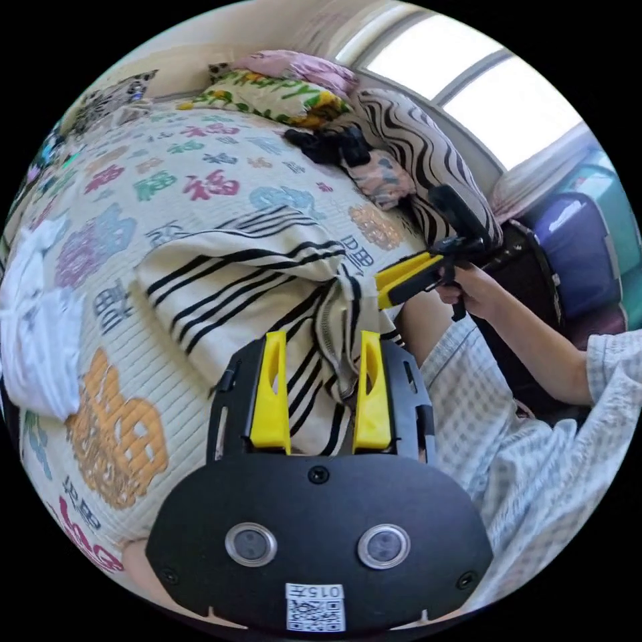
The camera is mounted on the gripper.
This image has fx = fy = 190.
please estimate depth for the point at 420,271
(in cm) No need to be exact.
18 cm
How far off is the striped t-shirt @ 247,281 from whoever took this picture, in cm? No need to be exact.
20 cm
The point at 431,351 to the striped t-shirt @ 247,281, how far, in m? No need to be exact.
0.28 m
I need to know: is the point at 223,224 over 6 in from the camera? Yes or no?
yes
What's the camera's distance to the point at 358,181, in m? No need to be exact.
0.45 m
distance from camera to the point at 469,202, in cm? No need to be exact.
39 cm
